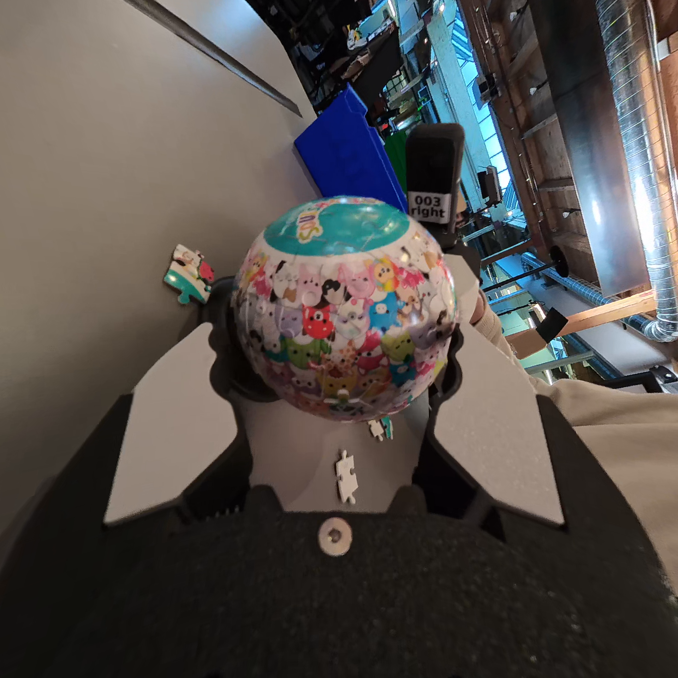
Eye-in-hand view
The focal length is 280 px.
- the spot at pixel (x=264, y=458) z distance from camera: 169 millimetres.
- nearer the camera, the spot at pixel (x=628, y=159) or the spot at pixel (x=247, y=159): The spot at pixel (x=247, y=159).
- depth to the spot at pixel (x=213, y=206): 210 millimetres.
